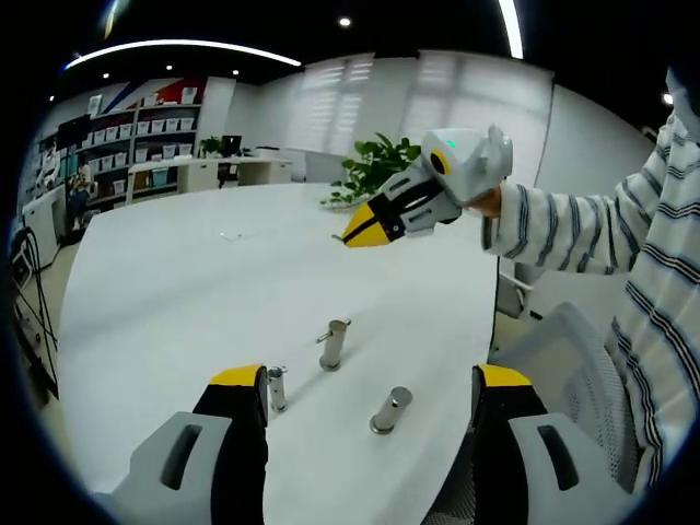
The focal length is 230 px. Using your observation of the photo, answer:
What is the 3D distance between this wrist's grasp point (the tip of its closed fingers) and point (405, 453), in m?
0.142

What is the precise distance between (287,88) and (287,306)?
16.389 ft

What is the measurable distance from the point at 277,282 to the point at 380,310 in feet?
0.606

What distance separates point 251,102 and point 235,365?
6276 mm

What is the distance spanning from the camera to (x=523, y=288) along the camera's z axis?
3.331 feet

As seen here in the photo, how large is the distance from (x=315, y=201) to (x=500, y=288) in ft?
3.944

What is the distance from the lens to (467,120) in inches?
78.59

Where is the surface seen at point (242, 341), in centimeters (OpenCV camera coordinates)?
(-15.5, 9.3, 25.2)

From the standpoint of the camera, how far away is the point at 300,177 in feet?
11.838

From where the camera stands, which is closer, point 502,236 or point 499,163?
point 499,163

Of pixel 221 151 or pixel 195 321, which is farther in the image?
pixel 221 151

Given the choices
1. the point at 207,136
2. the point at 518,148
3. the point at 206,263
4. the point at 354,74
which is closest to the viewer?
the point at 206,263

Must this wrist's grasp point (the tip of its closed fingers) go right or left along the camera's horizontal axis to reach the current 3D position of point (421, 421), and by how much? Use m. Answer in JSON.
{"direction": "right", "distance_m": 0.059}

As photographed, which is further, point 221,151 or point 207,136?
point 207,136

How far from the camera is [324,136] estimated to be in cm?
315.3

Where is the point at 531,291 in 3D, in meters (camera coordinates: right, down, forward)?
(0.886, 0.127, 1.004)

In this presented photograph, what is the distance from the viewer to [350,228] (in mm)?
255

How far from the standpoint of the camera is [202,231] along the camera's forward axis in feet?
1.598

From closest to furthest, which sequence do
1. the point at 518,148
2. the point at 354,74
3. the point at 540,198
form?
the point at 540,198
the point at 518,148
the point at 354,74

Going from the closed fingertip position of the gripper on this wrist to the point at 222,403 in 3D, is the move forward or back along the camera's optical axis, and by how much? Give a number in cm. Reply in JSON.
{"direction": "back", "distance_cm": 5.3}

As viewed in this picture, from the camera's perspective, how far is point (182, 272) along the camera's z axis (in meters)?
0.327

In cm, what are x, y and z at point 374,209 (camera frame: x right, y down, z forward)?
(1.0, -6.4, 24.8)

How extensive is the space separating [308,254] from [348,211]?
46.2 cm

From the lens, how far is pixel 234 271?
378mm

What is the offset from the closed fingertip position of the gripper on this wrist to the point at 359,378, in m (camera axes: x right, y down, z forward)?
(-0.010, 0.073, 0.136)

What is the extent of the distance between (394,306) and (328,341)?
187 mm

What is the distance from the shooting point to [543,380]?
218mm
